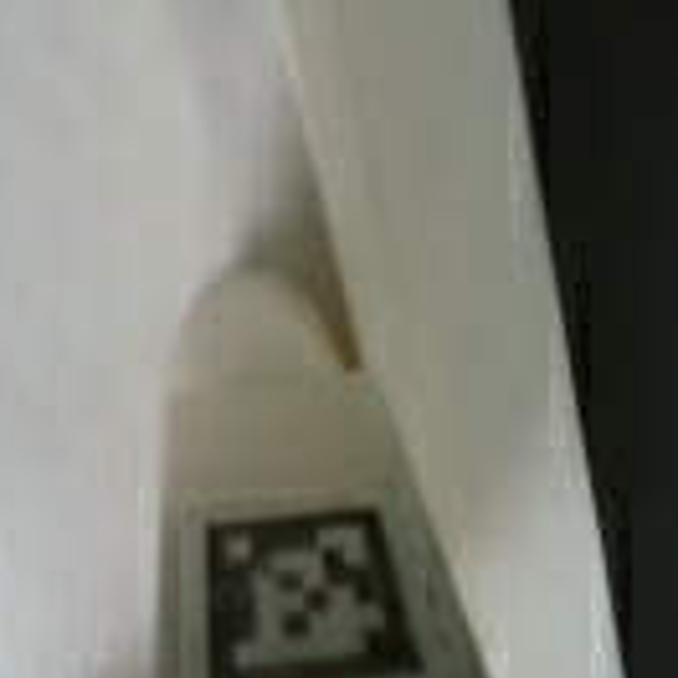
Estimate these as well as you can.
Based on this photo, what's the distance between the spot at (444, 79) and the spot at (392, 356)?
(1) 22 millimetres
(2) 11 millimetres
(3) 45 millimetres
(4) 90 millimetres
(1)
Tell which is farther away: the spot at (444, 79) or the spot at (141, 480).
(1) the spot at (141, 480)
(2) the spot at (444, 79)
(1)
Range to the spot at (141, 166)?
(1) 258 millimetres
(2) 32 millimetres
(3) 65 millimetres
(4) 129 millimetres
(4)
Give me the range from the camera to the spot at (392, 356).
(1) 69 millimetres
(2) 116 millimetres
(2)
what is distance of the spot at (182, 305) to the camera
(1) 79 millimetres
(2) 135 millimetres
(2)
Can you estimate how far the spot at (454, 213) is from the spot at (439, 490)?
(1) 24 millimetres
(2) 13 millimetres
(1)
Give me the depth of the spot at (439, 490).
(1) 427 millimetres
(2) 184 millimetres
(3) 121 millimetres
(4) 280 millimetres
(3)
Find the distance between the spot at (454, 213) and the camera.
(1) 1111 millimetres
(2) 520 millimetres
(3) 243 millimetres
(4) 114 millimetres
(4)
